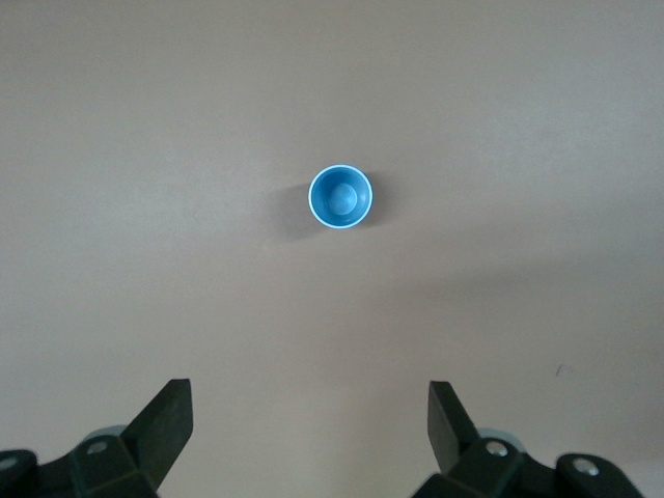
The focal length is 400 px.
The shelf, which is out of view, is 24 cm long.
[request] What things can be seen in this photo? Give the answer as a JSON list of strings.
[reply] ["blue cup", "black gripper fingers", "plain pale surface"]
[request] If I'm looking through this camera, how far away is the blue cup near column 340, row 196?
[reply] 58.5 cm
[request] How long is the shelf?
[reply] 24 cm
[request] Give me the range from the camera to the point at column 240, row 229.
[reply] 60.5 cm
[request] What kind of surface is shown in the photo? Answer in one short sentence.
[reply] It is a plain, smooth, greyish-beige surface.
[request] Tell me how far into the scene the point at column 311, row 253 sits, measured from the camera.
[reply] 60.9 cm
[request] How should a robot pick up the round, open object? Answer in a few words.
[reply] Grip it gently by its sides.
